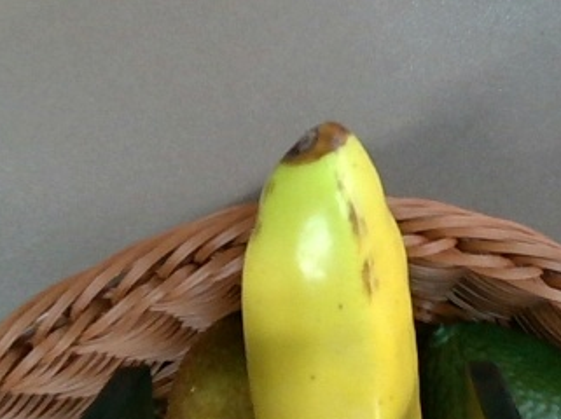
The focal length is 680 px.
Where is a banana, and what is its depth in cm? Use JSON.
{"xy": [325, 285], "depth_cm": 13.6}
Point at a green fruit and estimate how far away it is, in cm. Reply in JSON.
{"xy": [560, 395], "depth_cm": 18.3}
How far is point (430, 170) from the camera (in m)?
0.243
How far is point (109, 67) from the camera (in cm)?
23.5
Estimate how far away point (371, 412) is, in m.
0.142
